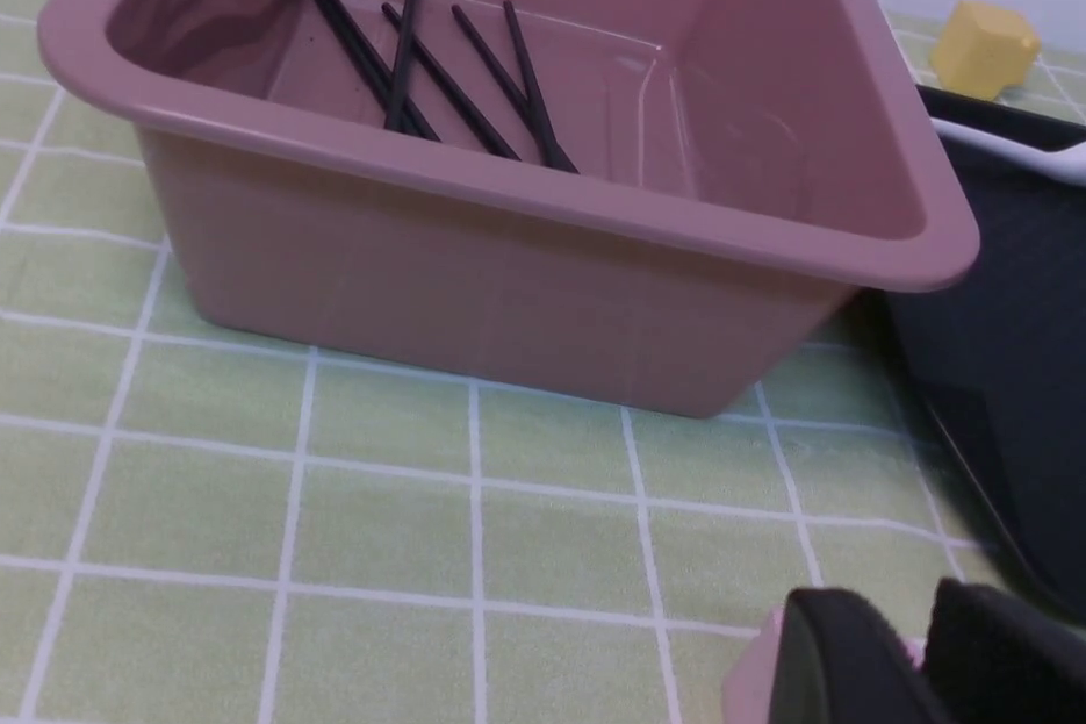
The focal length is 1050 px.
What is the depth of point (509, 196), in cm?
24.1
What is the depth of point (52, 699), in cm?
22.9
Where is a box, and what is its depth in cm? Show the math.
Position in the image: (496, 274)
Endpoints: (157, 195), (963, 195)
Apparent size = 963 - 157 = 806 px
Physical size ≈ 21.4 cm
Distance = focal length * physical size / apparent size = 1050 * 21.4 / 806 = 27.9 cm
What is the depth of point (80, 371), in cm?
29.5
